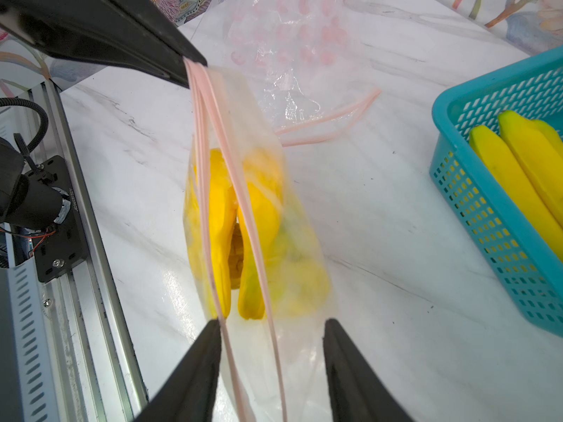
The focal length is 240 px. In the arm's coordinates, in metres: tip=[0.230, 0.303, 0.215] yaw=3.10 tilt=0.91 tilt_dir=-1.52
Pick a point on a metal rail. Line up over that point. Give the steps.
Metal rail: pixel (90, 212)
Going straight down, the gripper lands at: (292, 327)
Error right in the picture ≈ -0.312 m
Error up in the picture ≈ 0.146 m
Picture right, in the arm's axes = (cos(yaw), sin(yaw)) = (cos(3.10), sin(3.10)) = (-0.999, 0.042)
Picture up, in the arm's axes = (-sin(yaw), cos(yaw)) = (-0.042, -0.999)
Move = error right · picture right + error up · picture up = -0.312 · (-0.999, 0.042) + 0.146 · (-0.042, -0.999) = (0.306, -0.159) m
Goal = tip + move = (0.230, 0.303) + (0.306, -0.159) = (0.536, 0.144) m
Distance to move = √(0.306² + (-0.159)²) = 0.345 m
Lined up to begin with (within 0.02 m)? 0.345 ≥ 0.02, so no
